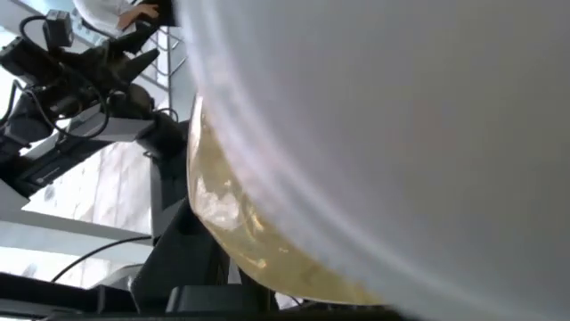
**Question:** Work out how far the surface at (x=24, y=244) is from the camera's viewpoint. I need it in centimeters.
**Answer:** 143.1 centimeters

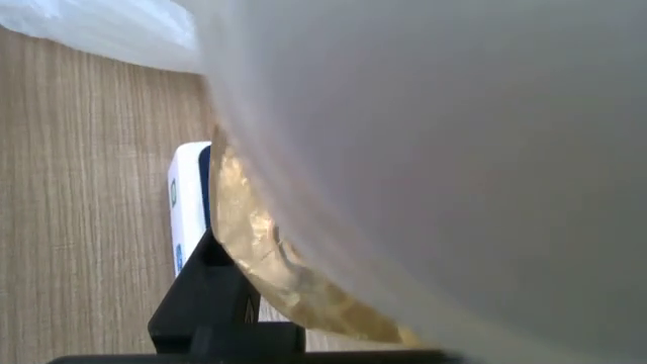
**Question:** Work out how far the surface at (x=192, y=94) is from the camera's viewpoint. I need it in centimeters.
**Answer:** 26.4 centimeters

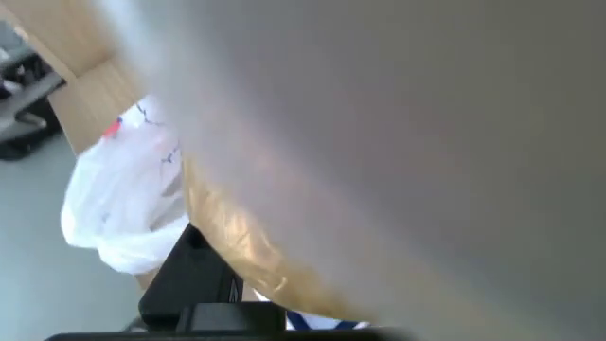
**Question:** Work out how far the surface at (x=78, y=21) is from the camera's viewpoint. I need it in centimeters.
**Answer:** 56.7 centimeters

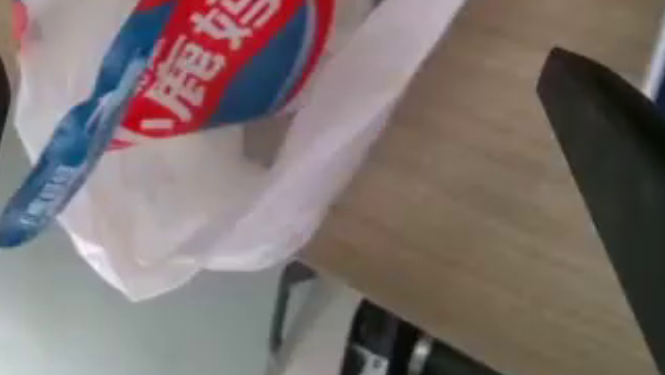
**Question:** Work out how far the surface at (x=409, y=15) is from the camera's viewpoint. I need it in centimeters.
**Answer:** 21.0 centimeters

